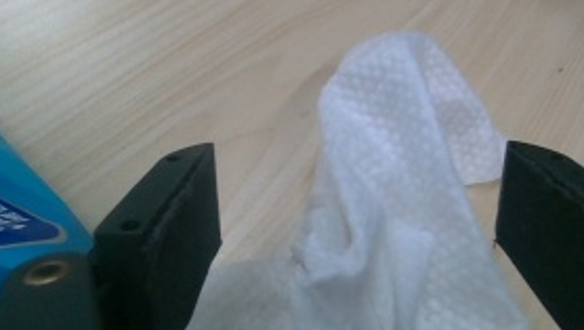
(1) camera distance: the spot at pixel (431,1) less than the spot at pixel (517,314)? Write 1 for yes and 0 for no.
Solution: 0
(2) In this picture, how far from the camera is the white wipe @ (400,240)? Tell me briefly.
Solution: I'd say 11.9 centimeters.
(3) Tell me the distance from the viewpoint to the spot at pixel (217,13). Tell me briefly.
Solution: Somewhere near 19.6 centimeters.
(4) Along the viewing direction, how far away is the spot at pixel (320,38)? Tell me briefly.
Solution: 19.4 centimeters or so.
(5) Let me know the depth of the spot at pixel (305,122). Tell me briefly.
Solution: About 16.9 centimeters from the camera.
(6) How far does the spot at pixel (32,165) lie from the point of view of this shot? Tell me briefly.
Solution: The depth is 15.0 centimeters.
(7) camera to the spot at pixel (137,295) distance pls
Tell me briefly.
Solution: The camera is 7.0 centimeters from the spot at pixel (137,295).
